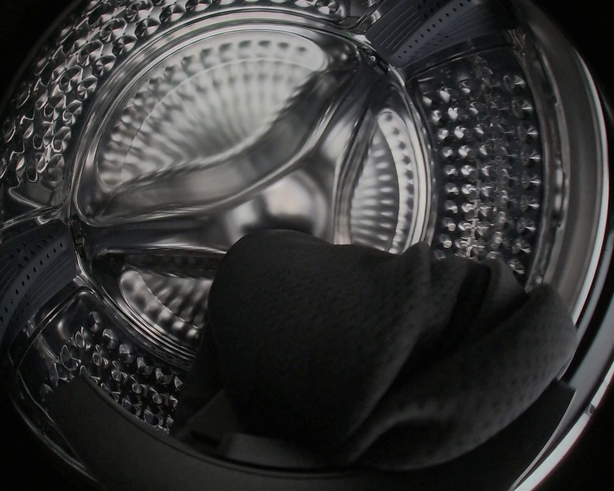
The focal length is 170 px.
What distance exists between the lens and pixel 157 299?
12.6 centimetres
